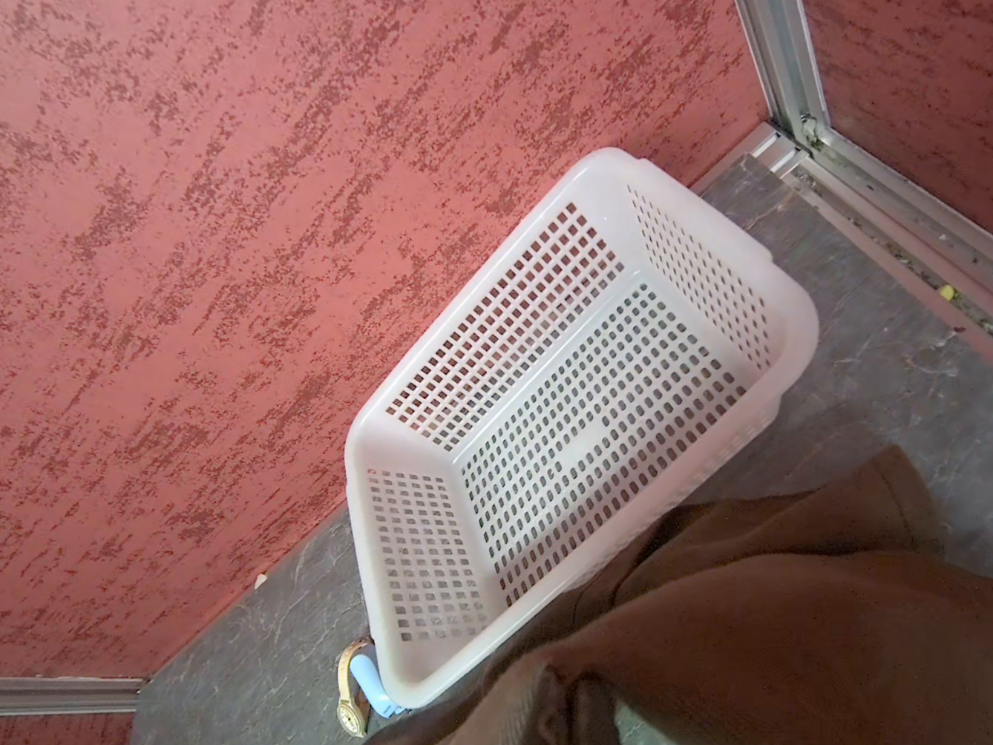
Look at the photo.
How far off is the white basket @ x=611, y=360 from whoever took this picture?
It's about 44.8 cm away.

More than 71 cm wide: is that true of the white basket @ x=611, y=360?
no

